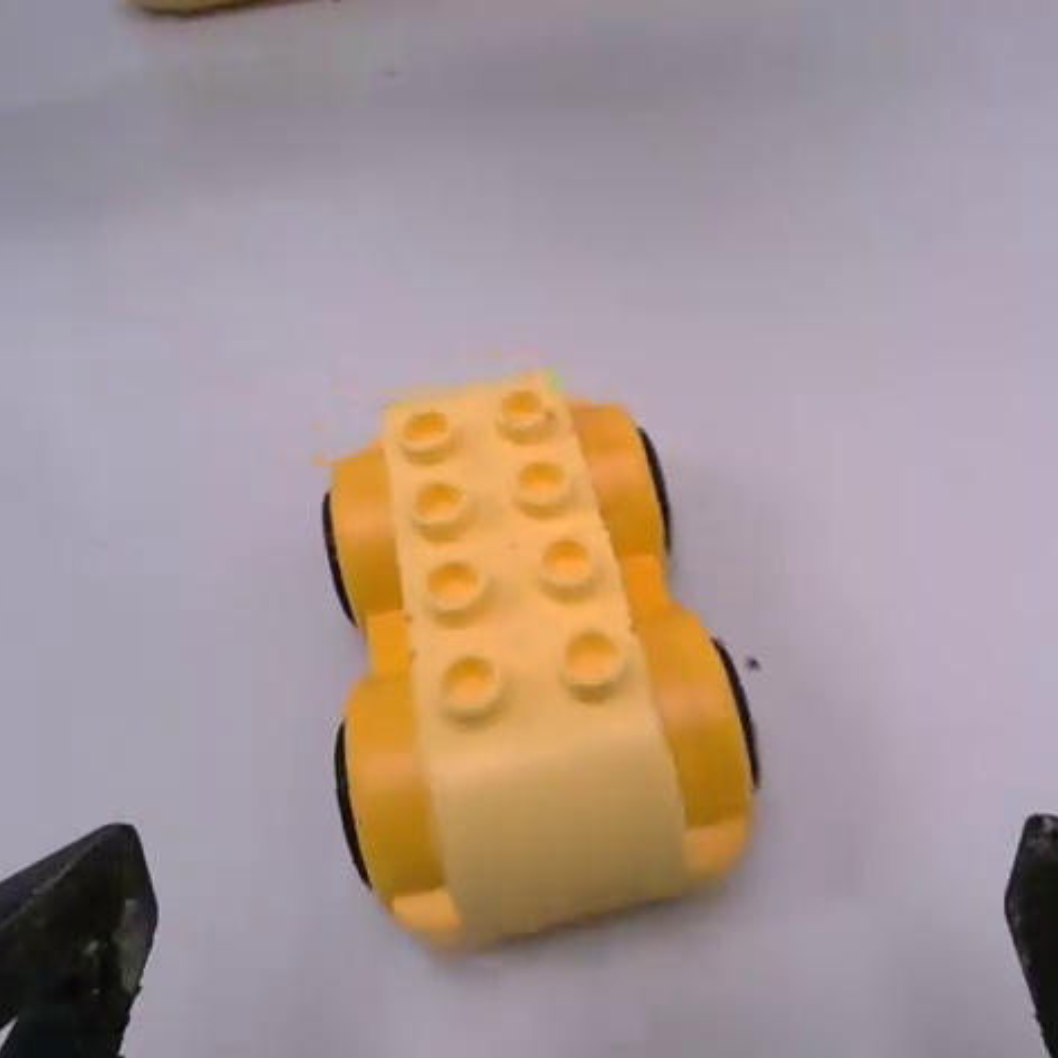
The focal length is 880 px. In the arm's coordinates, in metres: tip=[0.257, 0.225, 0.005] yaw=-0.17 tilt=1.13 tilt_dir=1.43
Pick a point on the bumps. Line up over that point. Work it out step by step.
Bumps: pixel (456, 588)
Spot straight below the gripper: (603, 974)
Error right in the picture ≈ -0.019 m
Error up in the picture ≈ 0.043 m
Picture right, in the arm's axes = (cos(yaw), sin(yaw)) = (cos(-0.17), sin(-0.17)) = (0.986, -0.169)
Picture up, in the arm's axes = (-sin(yaw), cos(yaw)) = (0.169, 0.986)
Move = error right × picture right + error up × picture up = -0.019 × (0.986, -0.169) + 0.043 × (0.169, 0.986) = (-0.011, 0.046) m
Target = tip + move = (0.257, 0.225) + (-0.011, 0.046) = (0.246, 0.271) m
Distance to move = √((-0.011)² + 0.046²) = 0.047 m
Lined up to begin with (within 0.02 m)? 0.047 ≥ 0.02, so no
